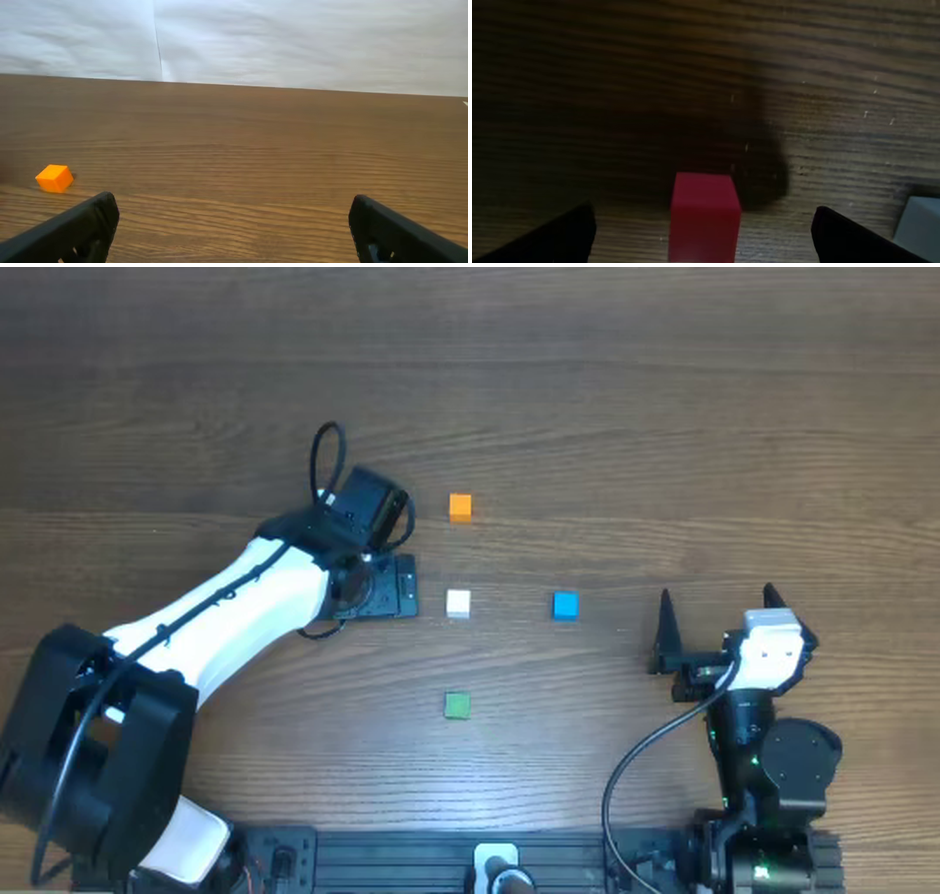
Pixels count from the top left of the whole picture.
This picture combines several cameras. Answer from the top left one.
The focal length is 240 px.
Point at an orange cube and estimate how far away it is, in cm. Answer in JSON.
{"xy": [54, 177], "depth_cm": 31.2}
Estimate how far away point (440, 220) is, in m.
0.296
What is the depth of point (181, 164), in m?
0.375
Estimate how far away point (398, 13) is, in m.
0.510
